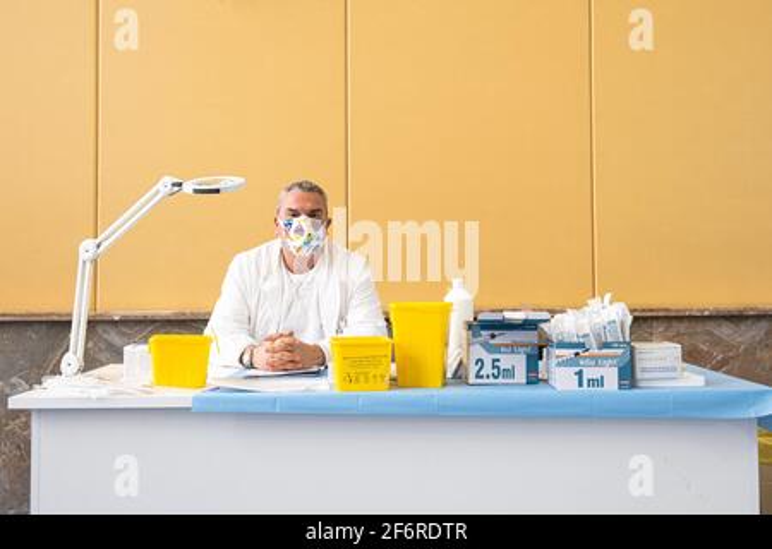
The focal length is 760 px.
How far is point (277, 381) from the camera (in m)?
1.881
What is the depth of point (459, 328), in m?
1.962
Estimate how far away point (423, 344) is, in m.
1.787
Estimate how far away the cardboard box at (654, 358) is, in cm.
174.0
